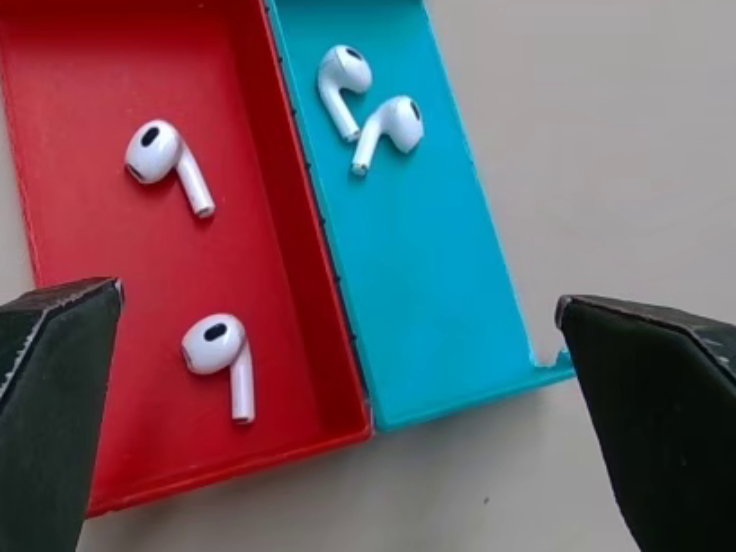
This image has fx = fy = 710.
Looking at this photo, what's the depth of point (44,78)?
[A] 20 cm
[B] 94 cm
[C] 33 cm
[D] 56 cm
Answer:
[A] 20 cm
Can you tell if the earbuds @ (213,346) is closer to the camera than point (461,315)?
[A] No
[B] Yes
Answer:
[B] Yes
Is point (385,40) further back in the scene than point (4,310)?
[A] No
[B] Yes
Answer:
[B] Yes
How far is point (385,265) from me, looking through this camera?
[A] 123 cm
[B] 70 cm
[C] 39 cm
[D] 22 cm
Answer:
[D] 22 cm
